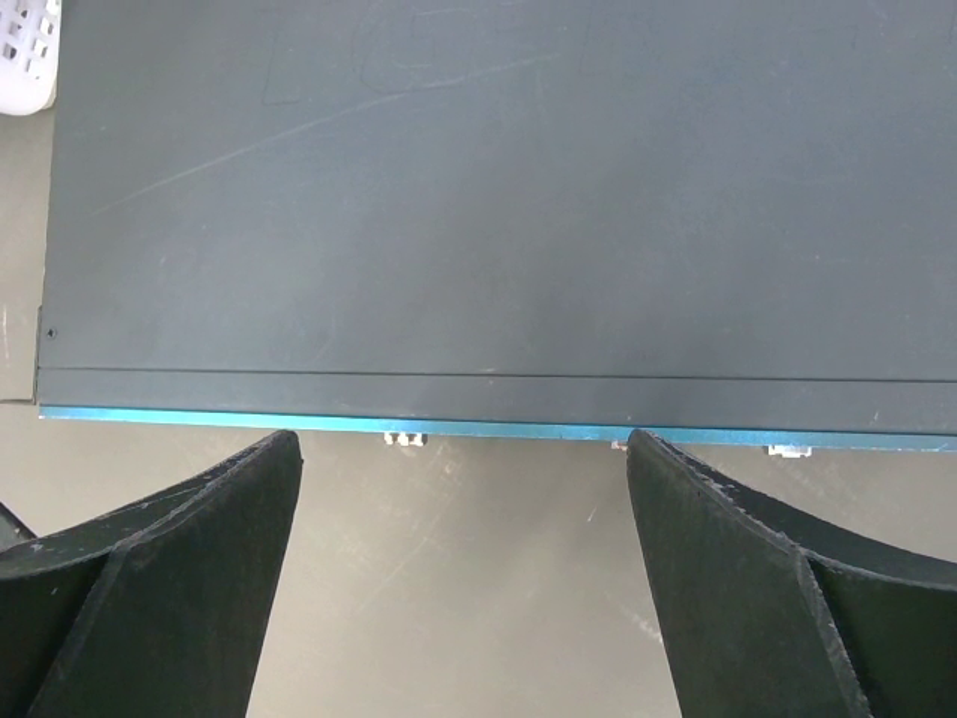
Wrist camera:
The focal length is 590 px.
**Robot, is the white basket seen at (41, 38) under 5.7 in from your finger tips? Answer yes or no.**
no

